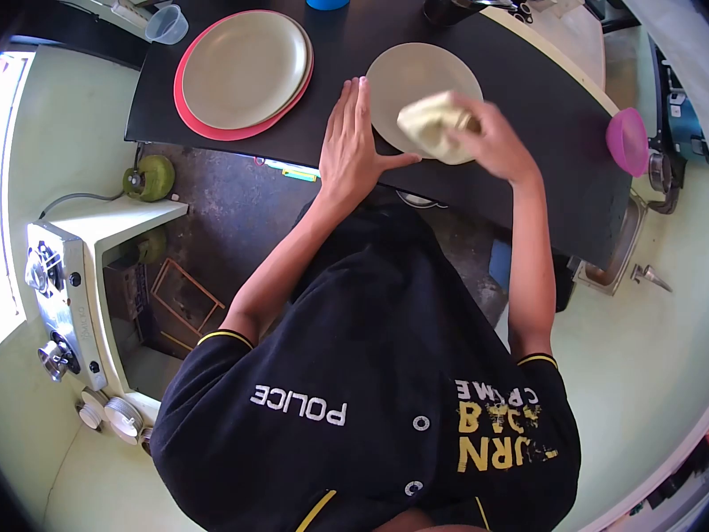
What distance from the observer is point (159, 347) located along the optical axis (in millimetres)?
1682

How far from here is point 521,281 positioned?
0.334 metres

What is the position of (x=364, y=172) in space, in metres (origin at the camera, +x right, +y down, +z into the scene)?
(0.013, -0.131, 0.366)

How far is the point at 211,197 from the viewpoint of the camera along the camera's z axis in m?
1.365

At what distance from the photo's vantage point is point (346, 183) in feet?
1.202

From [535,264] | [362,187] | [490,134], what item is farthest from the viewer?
[362,187]

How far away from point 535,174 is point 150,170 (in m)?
1.512

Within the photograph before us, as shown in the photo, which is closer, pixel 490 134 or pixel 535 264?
pixel 490 134

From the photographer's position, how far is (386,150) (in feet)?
1.238

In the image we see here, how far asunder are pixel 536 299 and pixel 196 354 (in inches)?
17.69

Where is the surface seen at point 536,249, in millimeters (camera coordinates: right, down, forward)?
(244, -22, 306)

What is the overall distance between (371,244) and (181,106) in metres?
0.372

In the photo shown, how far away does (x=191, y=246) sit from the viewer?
1.471 metres

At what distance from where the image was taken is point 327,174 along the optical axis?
15.08 inches

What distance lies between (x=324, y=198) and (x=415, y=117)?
17.6 cm

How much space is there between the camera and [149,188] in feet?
3.468

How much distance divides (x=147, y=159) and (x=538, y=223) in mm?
1600

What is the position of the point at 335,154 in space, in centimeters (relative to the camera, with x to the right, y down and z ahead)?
(-2.8, -15.7, 36.1)

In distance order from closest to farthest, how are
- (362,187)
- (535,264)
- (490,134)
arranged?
(490,134)
(535,264)
(362,187)

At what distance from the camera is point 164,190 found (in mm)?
1168

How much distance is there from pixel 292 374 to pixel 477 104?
34.5 cm
